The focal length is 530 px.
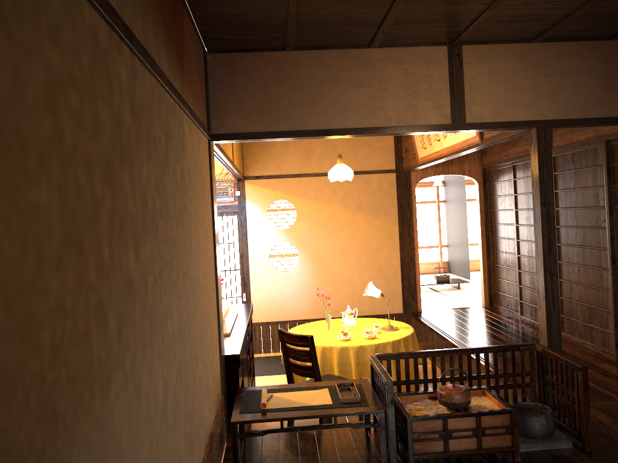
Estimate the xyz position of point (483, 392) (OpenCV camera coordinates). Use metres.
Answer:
(1.12, 1.13, 3.43)

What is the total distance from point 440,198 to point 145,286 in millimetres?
15365

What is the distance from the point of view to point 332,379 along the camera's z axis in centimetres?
459

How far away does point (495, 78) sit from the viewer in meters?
3.73

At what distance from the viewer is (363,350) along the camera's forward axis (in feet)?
16.0

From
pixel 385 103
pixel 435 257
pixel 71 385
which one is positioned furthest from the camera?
pixel 435 257

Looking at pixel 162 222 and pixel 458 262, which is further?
pixel 458 262

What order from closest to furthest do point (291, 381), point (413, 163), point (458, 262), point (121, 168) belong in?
point (121, 168), point (291, 381), point (413, 163), point (458, 262)

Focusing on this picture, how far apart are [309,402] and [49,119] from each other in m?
2.63

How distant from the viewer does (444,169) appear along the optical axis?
7.66 m

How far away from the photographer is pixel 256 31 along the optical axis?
128 inches

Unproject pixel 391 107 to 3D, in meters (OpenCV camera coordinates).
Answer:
(0.57, -0.75, 3.68)

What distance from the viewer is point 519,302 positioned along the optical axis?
6.75 meters

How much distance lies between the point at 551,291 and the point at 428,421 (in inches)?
54.8

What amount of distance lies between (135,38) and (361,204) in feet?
20.0

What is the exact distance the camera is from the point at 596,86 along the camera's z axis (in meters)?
3.78

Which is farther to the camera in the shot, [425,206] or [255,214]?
[425,206]

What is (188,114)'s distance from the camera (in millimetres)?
2654

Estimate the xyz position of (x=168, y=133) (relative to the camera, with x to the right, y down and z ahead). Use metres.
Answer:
(-0.57, -0.33, 2.17)

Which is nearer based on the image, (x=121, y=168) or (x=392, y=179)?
(x=121, y=168)

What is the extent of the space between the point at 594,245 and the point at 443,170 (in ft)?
9.26

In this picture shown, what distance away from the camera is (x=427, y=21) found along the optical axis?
127 inches

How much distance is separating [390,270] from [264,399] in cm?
463
